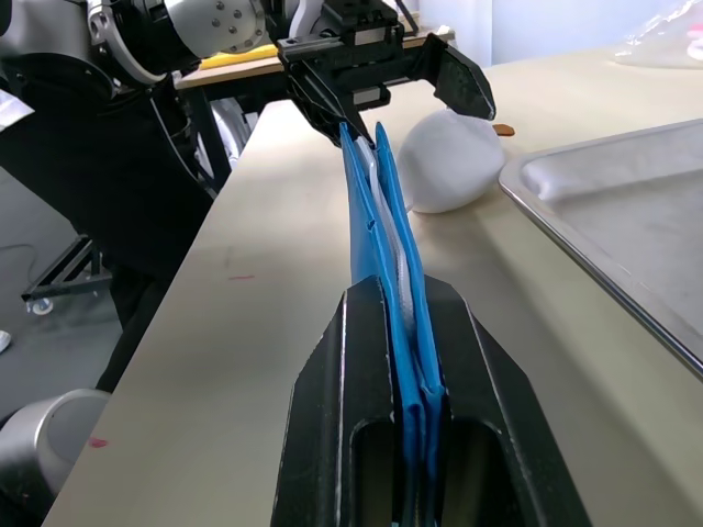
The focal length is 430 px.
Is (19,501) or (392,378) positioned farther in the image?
(19,501)

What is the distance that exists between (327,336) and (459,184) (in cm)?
20.6

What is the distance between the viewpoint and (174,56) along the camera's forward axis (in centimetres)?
29.3

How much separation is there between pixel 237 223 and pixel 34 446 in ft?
0.684

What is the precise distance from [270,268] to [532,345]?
154 millimetres

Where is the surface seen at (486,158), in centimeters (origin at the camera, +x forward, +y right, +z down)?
(25.7, 8.0, -6.1)

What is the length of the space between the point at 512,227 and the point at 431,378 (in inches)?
8.05

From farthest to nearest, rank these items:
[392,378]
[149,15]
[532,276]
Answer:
[149,15] → [532,276] → [392,378]

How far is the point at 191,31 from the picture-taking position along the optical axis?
27.7cm

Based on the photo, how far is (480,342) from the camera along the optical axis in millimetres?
68

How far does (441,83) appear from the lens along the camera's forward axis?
25.3cm

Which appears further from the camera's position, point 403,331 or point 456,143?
point 456,143

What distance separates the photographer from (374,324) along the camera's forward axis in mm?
71

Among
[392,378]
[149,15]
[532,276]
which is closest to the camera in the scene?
[392,378]

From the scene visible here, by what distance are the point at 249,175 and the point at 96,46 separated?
0.163 m

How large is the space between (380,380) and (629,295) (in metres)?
0.155

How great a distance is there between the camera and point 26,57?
0.263 metres

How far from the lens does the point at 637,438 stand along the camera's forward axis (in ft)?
0.427

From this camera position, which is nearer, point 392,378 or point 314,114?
point 392,378

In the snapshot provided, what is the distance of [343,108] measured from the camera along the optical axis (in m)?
0.213

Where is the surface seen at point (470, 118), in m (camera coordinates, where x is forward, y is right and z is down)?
(0.255, 0.070, -0.085)

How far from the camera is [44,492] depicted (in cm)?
29.0

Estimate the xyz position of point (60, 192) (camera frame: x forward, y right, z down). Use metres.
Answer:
(0.810, -0.553, -0.130)
